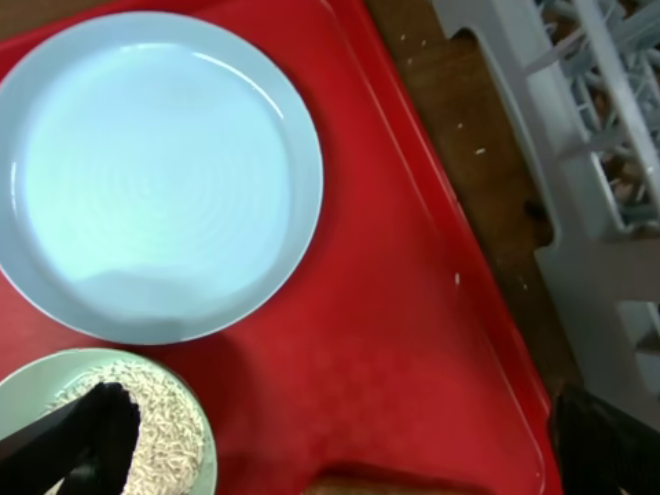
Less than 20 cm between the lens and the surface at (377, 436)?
No
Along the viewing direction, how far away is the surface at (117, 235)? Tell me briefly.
From where the picture was taken, the surface at (117, 235) is about 26.0 cm away.
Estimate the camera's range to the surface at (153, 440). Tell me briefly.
The distance between the lens and the surface at (153, 440) is 24.8 cm.
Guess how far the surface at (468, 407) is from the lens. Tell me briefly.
From the lens, the surface at (468, 407) is about 28.2 cm away.
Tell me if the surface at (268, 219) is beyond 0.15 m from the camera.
Yes
